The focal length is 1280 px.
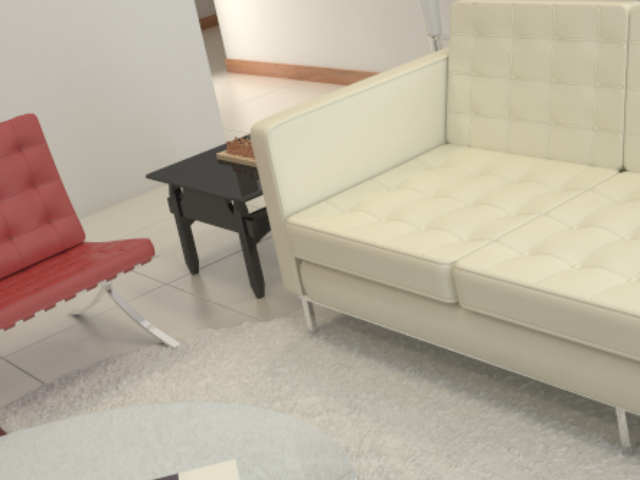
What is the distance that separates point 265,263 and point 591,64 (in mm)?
1652

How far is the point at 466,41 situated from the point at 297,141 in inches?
28.4

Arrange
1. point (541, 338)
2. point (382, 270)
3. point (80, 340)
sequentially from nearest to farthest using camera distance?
point (541, 338) → point (382, 270) → point (80, 340)

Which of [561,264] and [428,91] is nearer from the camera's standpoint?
[561,264]

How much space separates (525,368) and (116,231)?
9.19 ft

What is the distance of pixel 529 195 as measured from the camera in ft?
12.5

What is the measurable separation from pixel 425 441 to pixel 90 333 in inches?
65.0

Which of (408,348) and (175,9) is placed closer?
(408,348)

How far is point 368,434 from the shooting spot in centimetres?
360

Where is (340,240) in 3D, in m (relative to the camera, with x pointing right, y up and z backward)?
(0.06, 0.00, -3.84)

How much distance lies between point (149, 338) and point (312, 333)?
24.8 inches

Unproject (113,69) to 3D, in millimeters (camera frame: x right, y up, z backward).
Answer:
(-984, 806, -6004)

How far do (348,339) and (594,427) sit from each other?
1009 millimetres

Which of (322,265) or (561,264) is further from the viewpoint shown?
(322,265)

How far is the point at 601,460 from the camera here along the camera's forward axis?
3.24m

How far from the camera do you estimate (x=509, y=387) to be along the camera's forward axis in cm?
368

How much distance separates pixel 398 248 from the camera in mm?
3641

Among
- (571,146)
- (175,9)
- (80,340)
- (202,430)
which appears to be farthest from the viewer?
(175,9)

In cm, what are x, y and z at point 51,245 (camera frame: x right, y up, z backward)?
(-95, -2, -453)

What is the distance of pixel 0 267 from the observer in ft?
14.5

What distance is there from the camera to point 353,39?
7255 millimetres

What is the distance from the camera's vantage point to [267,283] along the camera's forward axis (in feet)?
15.8

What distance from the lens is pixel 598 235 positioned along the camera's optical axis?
3433 millimetres
